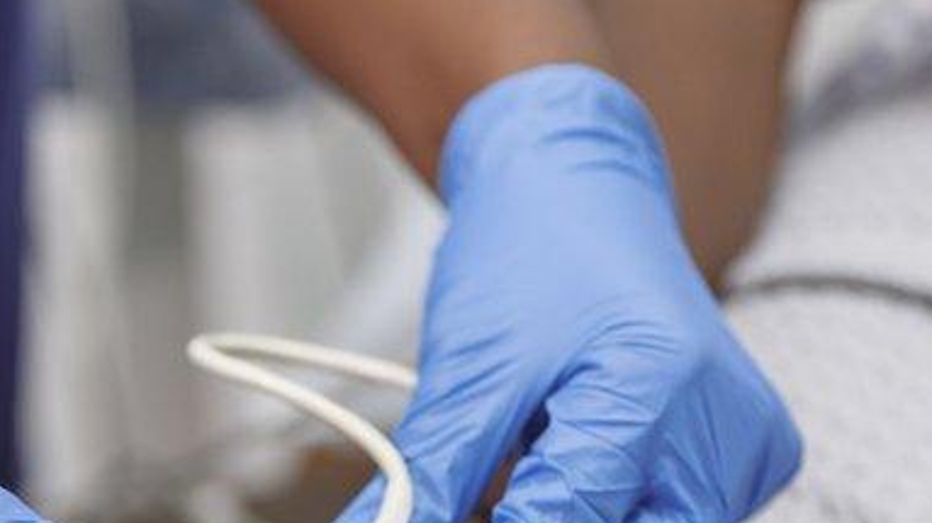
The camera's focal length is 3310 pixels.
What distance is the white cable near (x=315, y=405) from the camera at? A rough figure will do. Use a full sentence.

From the lens, the white cable near (x=315, y=405) is about 778 mm away.

